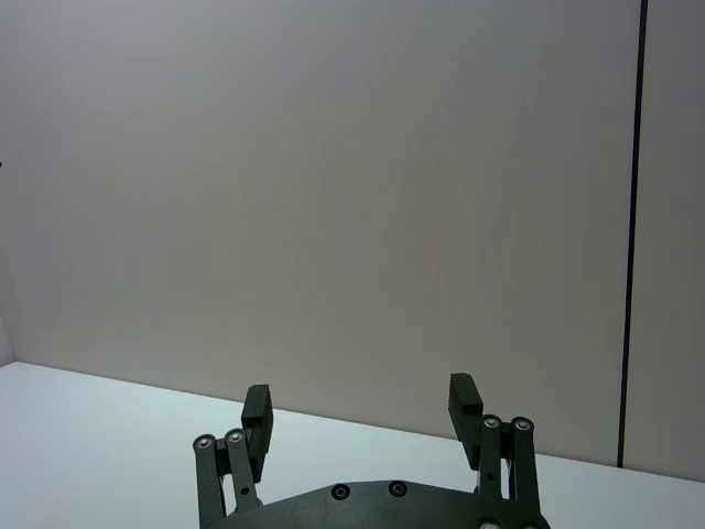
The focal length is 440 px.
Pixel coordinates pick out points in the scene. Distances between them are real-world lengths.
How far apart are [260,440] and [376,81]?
364mm

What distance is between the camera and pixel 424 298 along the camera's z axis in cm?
44.8

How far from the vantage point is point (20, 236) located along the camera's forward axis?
718 mm

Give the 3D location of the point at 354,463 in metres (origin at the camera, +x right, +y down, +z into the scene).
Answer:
(0.005, 0.206, 0.447)

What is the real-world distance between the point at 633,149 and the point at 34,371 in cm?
86.6

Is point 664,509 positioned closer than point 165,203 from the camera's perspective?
Yes

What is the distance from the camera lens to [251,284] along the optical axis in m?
0.541

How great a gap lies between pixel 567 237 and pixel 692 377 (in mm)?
153

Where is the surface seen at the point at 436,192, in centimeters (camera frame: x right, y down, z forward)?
(8.4, -7.0, 41.7)

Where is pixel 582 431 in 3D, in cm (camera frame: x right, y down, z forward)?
(22.1, 15.9, 40.9)

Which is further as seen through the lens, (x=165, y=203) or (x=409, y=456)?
(x=165, y=203)

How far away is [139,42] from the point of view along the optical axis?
0.506m

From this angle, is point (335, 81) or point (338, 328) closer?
point (335, 81)

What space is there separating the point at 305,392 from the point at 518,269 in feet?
0.985

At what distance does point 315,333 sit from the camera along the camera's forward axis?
51.8 centimetres

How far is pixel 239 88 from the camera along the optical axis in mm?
478

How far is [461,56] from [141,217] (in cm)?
44.6

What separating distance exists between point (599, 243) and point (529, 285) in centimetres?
6.9

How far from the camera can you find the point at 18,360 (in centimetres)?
81.5

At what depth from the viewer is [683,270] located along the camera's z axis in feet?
1.131

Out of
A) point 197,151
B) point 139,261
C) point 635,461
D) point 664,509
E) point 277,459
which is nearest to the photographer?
point 664,509

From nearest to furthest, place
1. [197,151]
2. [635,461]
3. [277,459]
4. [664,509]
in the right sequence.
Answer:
1. [664,509]
2. [635,461]
3. [277,459]
4. [197,151]

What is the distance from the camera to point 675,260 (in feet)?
1.134
